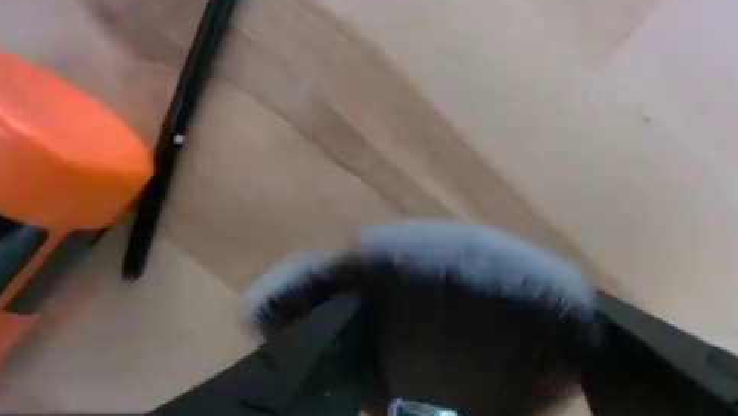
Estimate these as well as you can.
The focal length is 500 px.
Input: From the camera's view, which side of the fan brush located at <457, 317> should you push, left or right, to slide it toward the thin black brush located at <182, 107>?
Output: Right.
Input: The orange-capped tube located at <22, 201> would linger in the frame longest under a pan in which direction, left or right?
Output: Left.
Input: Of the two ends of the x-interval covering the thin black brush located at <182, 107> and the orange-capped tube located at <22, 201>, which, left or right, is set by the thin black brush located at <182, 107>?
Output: Right.
